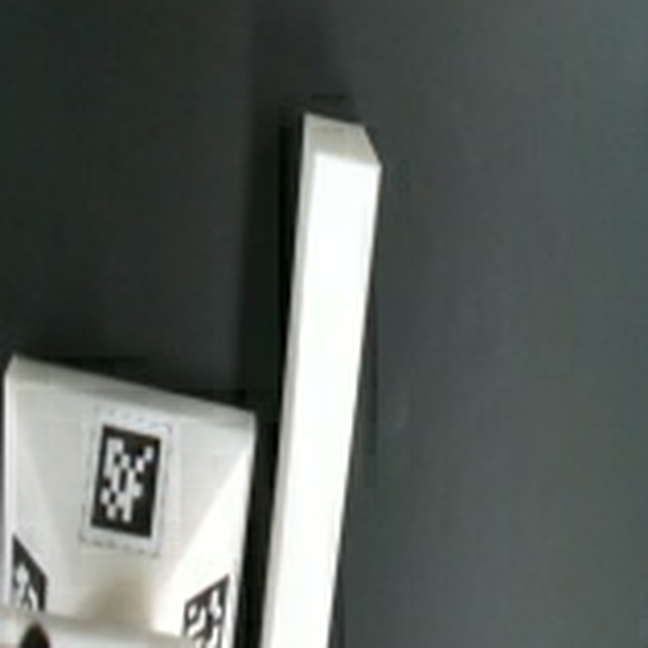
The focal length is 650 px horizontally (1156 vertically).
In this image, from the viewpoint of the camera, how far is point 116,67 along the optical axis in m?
0.21

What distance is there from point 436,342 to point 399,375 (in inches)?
0.61

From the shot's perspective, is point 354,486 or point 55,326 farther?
point 354,486

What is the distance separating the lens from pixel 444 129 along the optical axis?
22.6 centimetres

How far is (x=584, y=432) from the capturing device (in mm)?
260

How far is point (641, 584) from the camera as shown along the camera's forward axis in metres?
0.28

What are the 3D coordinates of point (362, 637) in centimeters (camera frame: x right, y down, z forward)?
(1.6, 7.4, 26.9)

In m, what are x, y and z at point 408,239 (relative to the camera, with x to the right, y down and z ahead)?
(0.030, -0.017, 0.233)

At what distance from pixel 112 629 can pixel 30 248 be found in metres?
0.08

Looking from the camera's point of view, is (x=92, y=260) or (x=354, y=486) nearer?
(x=92, y=260)

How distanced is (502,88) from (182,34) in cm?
10.8

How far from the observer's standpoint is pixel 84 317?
225 millimetres

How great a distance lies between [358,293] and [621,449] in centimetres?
12.8

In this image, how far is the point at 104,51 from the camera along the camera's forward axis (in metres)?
0.21

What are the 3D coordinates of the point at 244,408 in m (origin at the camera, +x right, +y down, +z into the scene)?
(-0.030, 0.018, 0.239)

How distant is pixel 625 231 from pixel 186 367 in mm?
164

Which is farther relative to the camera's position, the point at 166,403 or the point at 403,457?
the point at 403,457

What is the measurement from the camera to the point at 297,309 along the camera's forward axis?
0.21 metres

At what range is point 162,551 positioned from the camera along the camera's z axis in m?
0.22

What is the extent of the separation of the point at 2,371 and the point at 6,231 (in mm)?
29

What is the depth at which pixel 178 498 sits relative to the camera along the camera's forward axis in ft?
0.74
